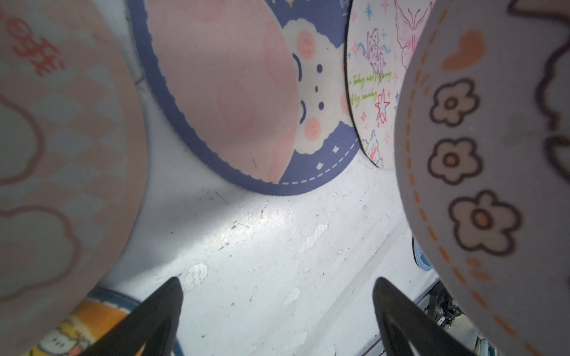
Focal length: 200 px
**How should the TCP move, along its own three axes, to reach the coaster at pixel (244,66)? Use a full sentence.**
Getting the fingertips onto the coaster at pixel (244,66) requires moving 0.8 inches to the left, 3.5 inches up and 2.4 inches forward.

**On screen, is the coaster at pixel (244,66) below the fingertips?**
No.

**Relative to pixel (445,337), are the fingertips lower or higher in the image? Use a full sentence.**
The fingertips are higher in the image.

